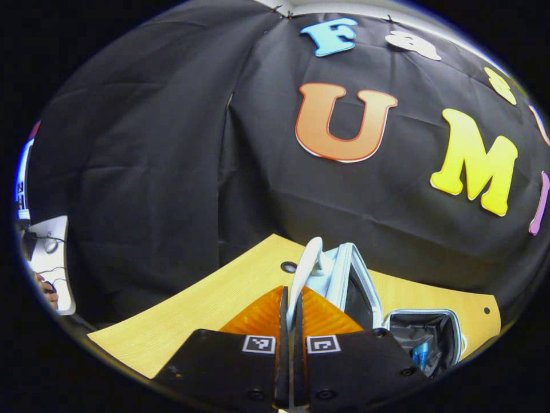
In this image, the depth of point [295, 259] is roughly 19.8 in.
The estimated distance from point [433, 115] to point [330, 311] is 22.9 in.
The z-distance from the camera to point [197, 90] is 18.6 in.
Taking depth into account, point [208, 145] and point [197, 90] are 9.6 in apart.
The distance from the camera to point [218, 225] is 27.9 in.
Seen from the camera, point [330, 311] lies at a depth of 3.5 in.
